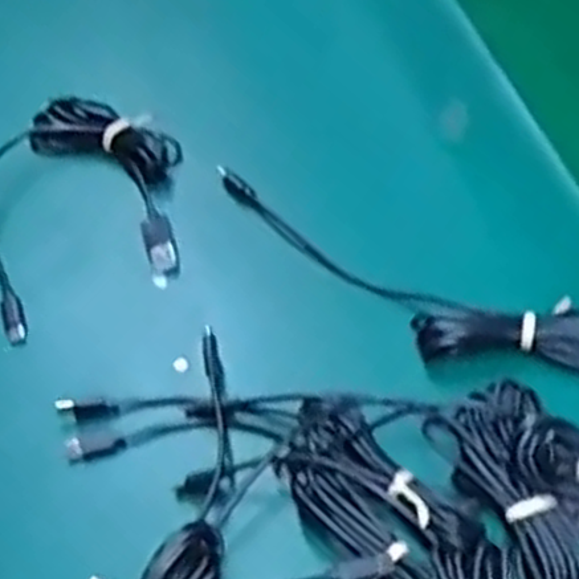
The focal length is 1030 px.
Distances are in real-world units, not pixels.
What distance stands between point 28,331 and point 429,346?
0.193m

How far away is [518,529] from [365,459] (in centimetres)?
6.9

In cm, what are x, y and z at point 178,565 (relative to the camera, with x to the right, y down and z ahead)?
(-4.3, 10.6, 38.4)

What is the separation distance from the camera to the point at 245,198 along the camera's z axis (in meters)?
0.543

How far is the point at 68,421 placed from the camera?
459mm

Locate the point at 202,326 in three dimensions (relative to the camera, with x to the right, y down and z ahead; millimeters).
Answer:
(-41, 18, 482)

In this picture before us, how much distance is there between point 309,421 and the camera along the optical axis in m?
0.429

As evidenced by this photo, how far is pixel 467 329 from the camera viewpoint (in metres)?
0.468

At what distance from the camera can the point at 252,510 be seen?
1.423 ft

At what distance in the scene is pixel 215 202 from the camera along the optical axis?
54.0cm

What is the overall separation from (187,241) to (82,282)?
5.8 cm

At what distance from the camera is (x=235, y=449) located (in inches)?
17.69

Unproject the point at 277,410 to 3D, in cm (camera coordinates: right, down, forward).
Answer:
(-0.5, 5.3, 44.5)

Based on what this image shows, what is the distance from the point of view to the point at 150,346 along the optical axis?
48.2 centimetres

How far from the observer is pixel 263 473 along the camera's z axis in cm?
43.2
